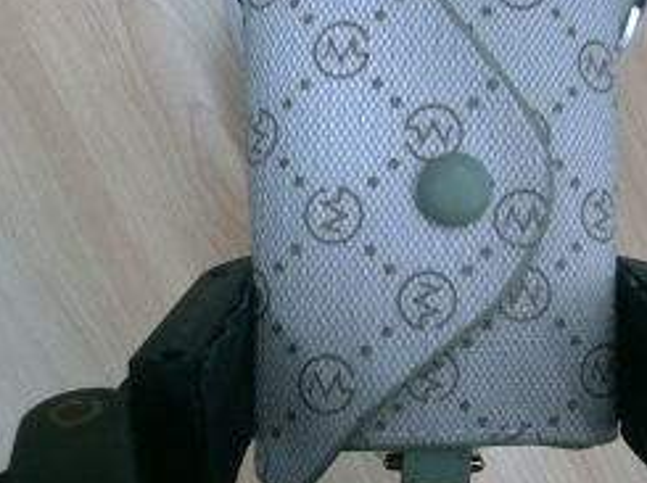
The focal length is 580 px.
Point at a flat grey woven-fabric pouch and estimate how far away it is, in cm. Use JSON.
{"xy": [429, 191], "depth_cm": 8.2}
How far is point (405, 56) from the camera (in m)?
0.08
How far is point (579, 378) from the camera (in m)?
0.09
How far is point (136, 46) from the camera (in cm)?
22.2
